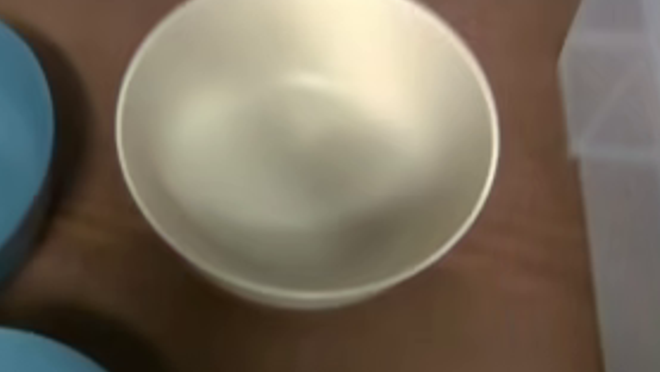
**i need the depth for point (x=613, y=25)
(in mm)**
364

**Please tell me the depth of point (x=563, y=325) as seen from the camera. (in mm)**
384

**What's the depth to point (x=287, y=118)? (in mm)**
418

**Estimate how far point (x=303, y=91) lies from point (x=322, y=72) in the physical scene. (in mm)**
14

